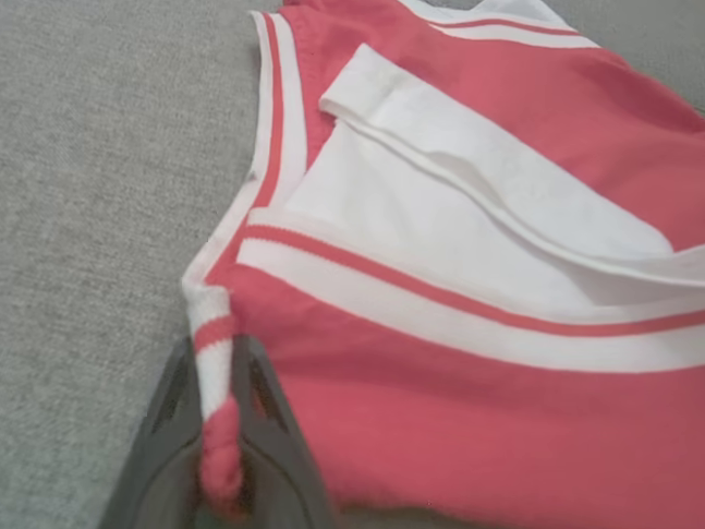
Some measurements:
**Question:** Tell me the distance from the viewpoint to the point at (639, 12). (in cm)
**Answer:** 56.2 cm

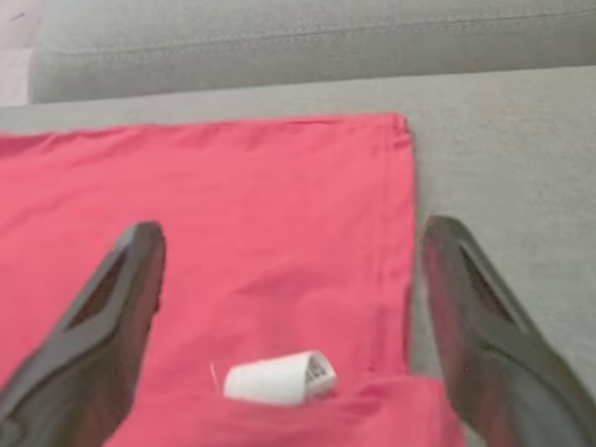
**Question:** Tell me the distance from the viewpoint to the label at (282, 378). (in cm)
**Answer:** 20.4 cm

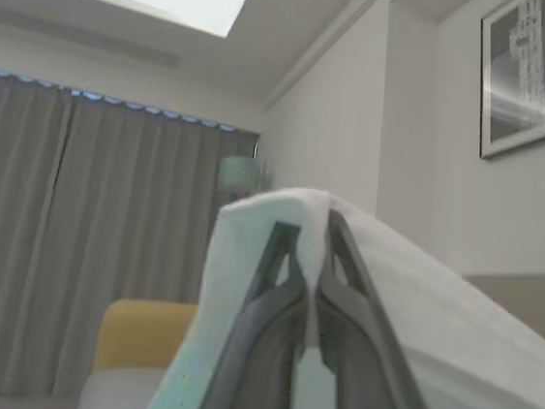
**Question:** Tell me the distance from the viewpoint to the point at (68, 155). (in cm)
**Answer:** 337.8 cm

